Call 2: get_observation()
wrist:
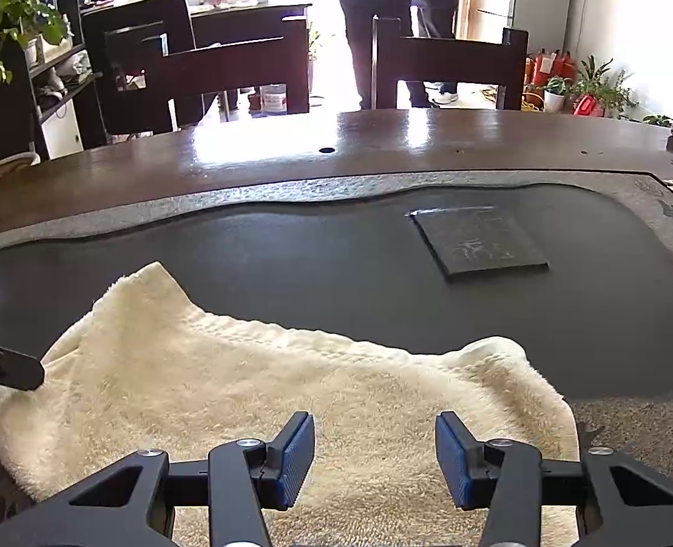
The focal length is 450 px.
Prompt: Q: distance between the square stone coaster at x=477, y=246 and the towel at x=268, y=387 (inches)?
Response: 8.1 inches

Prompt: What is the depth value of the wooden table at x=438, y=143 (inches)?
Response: 20.6 inches

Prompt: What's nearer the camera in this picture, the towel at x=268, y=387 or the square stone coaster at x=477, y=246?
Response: the towel

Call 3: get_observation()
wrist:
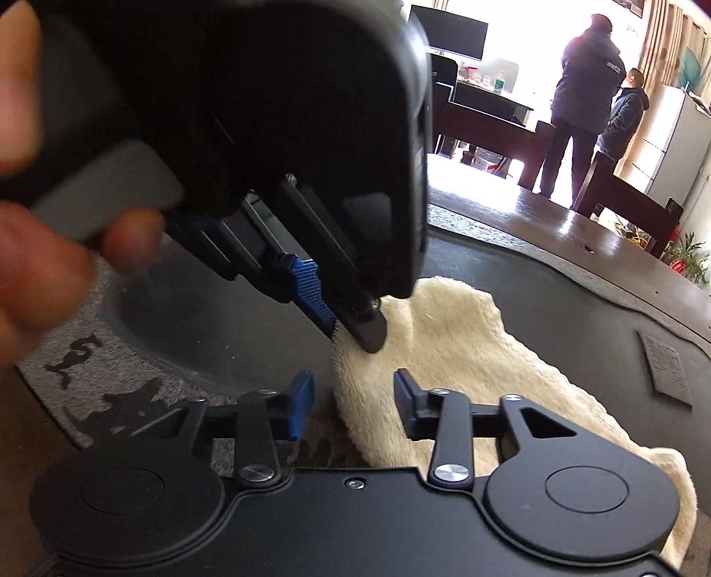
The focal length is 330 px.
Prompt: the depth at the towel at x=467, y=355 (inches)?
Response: 8.6 inches

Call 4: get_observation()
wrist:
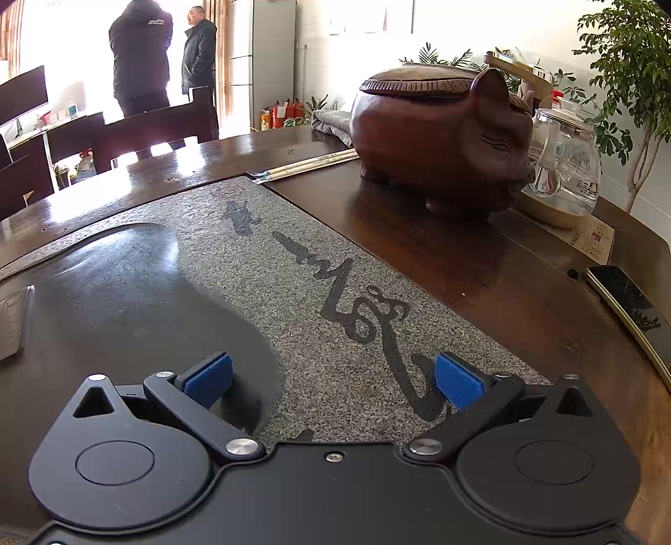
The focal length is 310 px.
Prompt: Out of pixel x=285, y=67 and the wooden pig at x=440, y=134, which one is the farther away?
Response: pixel x=285, y=67

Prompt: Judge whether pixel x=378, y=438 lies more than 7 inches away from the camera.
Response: nope

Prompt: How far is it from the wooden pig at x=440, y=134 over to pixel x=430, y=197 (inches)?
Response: 3.0 inches

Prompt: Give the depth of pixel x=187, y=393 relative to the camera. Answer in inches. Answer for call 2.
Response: 9.2 inches

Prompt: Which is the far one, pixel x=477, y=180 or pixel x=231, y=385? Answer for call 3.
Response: pixel x=477, y=180

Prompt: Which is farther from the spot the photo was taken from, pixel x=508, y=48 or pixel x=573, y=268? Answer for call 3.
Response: pixel x=508, y=48

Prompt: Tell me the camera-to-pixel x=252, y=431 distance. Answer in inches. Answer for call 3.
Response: 2.8 inches

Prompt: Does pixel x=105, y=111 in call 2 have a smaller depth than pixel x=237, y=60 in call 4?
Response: yep

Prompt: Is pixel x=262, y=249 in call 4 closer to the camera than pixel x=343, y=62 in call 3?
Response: nope

